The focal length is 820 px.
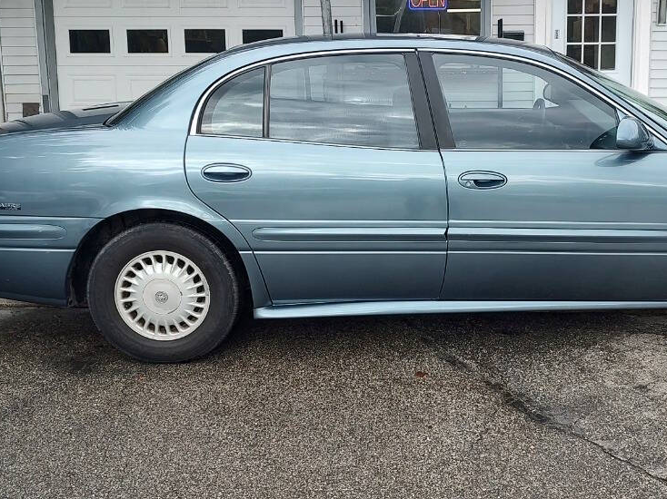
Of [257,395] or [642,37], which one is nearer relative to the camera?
[257,395]

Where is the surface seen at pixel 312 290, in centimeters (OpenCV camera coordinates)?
(-9, 19, 391)

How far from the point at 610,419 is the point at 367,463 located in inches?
39.7

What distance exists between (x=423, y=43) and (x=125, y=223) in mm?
1670

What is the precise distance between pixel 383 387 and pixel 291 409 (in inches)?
17.2

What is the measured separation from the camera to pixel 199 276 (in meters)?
3.93

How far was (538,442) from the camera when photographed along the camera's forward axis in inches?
123

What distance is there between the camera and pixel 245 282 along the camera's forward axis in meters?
4.02

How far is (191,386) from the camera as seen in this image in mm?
3823

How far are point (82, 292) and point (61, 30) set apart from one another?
6.89 meters

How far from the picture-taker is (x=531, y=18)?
30.3ft

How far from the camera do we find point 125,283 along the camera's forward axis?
397 cm

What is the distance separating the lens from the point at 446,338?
4236mm

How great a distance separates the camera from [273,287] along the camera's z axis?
3908 millimetres

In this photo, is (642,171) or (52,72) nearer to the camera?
(642,171)

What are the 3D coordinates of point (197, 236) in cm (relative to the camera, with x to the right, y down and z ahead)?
(-62, -7, 388)

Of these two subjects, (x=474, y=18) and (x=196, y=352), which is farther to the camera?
(x=474, y=18)

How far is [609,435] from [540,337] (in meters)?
1.05

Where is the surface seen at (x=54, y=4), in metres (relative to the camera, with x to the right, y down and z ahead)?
(-3.31, -2.95, 10.02)

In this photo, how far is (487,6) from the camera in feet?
30.4

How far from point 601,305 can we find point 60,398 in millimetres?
2487
